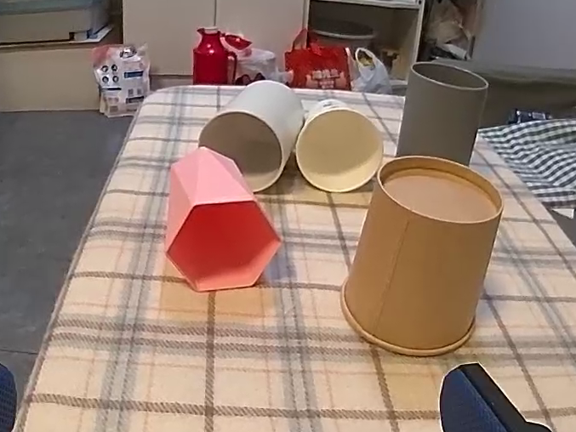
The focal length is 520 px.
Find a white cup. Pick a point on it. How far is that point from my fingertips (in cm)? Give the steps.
Where the fingertips would meet: pixel (226, 354), depth ≈ 13.1 cm
White cup: pixel (251, 134), depth ≈ 41.8 cm
Forward = object depth - fingertip depth = 41.8 - 13.1 = 28.7 cm
Right of the fingertips ≈ 1.9 cm
Down from the fingertips ≈ -10.2 cm
Total distance = sqrt(forward^2 + right^2 + down^2) = sqrt(28.7^2 + 1.9^2 + (-10.2)^2) = 30.5 cm
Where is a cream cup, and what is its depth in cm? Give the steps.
Position in the image: (338, 144)
Edges: (319, 190), (358, 111)
Span in the image = sqrt((358 - 319)^2 + (190 - 111)^2) = 88 px
Actual span ≈ 7.5 cm
Depth = focal length * actual span / span in the image = 520 * 7.5 / 88 = 44.3 cm
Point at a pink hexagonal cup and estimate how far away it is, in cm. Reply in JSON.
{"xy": [217, 224], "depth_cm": 30.4}
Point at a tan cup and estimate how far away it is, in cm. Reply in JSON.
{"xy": [421, 253], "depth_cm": 25.4}
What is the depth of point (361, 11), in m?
2.03
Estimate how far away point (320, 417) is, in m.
0.24
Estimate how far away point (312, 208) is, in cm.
41.5
